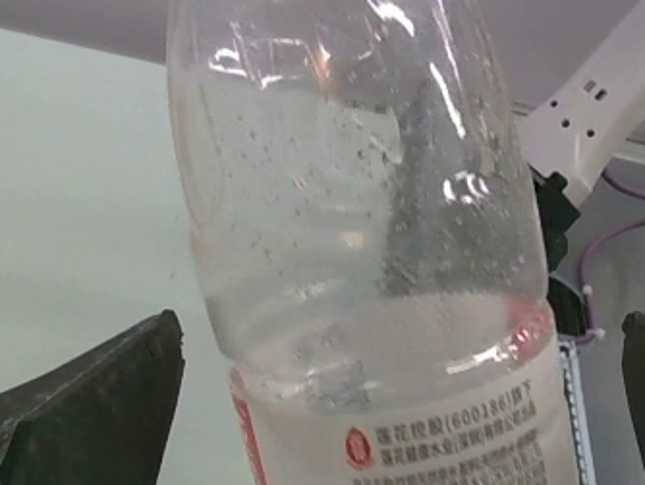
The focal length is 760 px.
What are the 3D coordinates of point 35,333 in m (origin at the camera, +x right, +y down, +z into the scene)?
(-0.192, 0.062, 0.534)

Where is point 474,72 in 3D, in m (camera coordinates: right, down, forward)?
(0.025, -0.028, 0.123)

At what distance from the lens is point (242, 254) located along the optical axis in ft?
0.414

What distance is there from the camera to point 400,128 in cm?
11.9

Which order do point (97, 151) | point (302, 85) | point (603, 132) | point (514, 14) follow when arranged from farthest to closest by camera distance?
1. point (514, 14)
2. point (97, 151)
3. point (603, 132)
4. point (302, 85)

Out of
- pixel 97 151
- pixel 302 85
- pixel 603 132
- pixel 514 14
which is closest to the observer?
pixel 302 85

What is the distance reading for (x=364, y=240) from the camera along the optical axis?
0.120 meters

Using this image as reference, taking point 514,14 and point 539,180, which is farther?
point 514,14

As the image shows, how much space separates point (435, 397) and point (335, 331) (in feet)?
0.063

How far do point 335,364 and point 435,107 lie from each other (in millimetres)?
44

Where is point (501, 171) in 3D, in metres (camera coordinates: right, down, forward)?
(0.030, -0.012, 0.125)

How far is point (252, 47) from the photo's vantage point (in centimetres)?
12.1

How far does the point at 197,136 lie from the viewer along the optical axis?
0.128 m

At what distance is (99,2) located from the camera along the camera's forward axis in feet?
2.660

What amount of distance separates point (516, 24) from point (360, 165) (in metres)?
0.717

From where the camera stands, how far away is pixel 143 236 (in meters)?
0.612

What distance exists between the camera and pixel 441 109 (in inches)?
4.70

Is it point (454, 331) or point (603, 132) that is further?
point (603, 132)

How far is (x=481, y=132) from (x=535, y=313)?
0.106 feet

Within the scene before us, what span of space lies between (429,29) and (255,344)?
5.9 centimetres

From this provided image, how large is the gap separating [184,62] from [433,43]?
41 millimetres

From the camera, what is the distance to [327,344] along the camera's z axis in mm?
122
